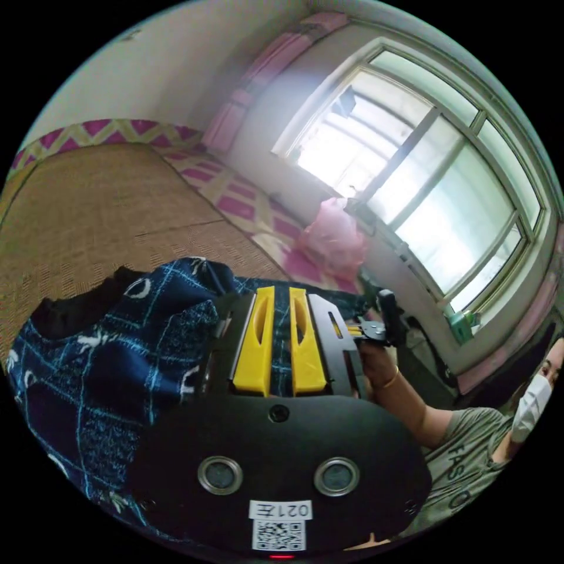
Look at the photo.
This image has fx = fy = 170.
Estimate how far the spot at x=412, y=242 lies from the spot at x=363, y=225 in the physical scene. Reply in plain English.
Between the spot at x=363, y=225 and the spot at x=412, y=242, the distance is 19.4 in.
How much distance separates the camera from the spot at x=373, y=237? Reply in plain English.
The range from the camera to the spot at x=373, y=237 is 48.5 in.
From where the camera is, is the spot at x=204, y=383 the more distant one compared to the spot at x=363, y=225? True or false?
False
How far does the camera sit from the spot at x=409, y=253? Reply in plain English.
From where the picture was taken, the spot at x=409, y=253 is about 46.5 in away.
